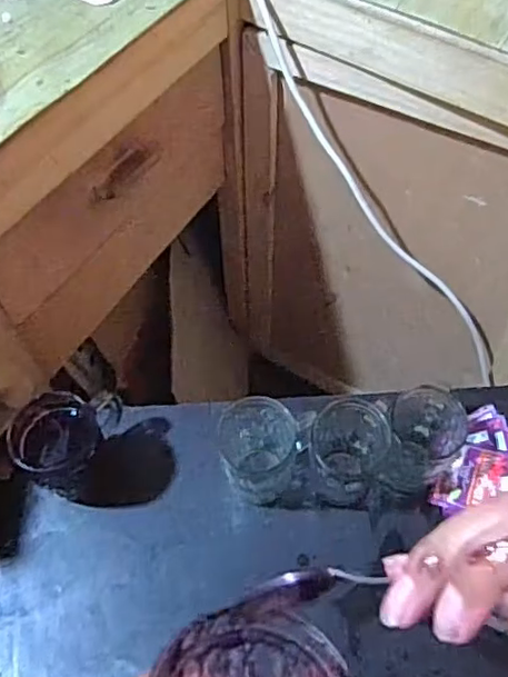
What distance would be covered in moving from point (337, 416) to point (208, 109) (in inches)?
17.61

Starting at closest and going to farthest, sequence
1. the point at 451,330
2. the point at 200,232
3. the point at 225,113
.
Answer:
the point at 225,113
the point at 451,330
the point at 200,232

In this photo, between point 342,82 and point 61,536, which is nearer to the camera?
point 61,536

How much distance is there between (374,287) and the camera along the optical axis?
108.4 centimetres

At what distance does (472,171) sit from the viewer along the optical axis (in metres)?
0.81

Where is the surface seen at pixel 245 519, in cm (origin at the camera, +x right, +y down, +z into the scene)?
(-0.8, 18.8, 71.6)

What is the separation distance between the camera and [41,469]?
0.64 meters

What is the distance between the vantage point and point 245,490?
0.72 meters

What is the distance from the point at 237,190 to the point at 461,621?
0.92m

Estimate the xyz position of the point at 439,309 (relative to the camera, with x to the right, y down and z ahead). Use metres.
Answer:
(0.301, -0.047, 1.028)

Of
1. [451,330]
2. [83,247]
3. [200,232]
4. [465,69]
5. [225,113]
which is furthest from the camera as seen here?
[200,232]

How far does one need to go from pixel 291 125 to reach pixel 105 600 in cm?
62.5

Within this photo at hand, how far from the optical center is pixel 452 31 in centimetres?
65.5

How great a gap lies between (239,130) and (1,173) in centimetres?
42.4

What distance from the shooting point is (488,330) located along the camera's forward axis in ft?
3.28

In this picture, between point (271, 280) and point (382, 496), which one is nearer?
point (382, 496)

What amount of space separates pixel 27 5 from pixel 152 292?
0.48 metres

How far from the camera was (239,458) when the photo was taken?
72.8 cm

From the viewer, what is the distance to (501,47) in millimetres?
641

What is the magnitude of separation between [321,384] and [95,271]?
2.254 feet

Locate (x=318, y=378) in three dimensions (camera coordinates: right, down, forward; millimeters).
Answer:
(138, 82, 1385)

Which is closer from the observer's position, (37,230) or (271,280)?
(37,230)

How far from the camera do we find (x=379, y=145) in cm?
84.3
